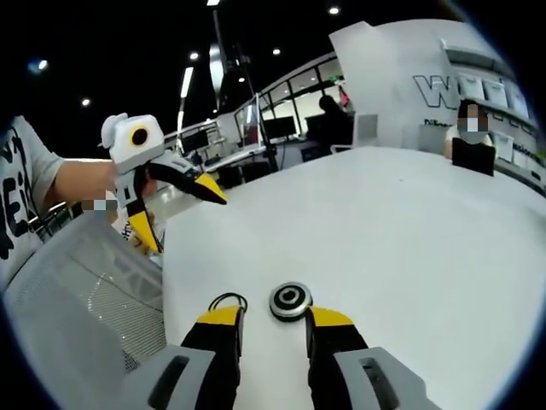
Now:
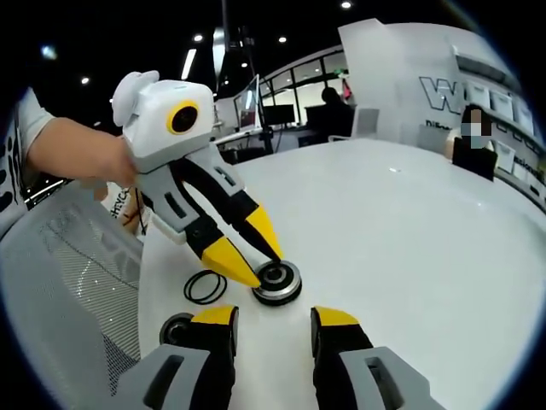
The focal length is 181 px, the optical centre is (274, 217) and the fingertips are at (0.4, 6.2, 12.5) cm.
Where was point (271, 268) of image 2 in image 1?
[286, 290]
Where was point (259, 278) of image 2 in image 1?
[275, 299]
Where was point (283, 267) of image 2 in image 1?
[296, 289]
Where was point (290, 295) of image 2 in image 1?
[302, 312]
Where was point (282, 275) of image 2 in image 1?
[296, 296]
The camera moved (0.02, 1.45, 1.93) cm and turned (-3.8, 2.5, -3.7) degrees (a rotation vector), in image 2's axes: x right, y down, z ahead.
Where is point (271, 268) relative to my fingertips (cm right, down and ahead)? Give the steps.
Same point in image 1: (286, 290)
Lens distortion: small
With the camera's turn undone = (286, 290) rotated by (3.8, -2.5, 3.7) degrees = (274, 277)
Shift in y = 277 - 268 = 9 px, too small to triangulate
Estimated depth ~ 15.2 cm
Right of the camera ~ -0.3 cm
Down from the camera ~ 4.5 cm
Offset = (right, down, depth) - fingertips = (-0.3, 4.5, 15.2) - (0.4, 6.2, 12.5) = (-0.7, -1.7, 2.7) cm
Between the fingers? no
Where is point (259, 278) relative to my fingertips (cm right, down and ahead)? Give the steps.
Same point in image 1: (275, 299)
Lens distortion: small
With the camera's turn undone = (275, 299) rotated by (3.8, -2.5, 3.7) degrees = (262, 285)
Shift in y = 285 - 278 = 7 px, too small to triangulate
Estimated depth ~ 14.3 cm
Right of the camera ~ -1.3 cm
Down from the camera ~ 5.1 cm
Offset = (right, down, depth) - fingertips = (-1.3, 5.1, 14.3) - (0.4, 6.2, 12.5) = (-1.7, -1.1, 1.8) cm
Between the fingers? no
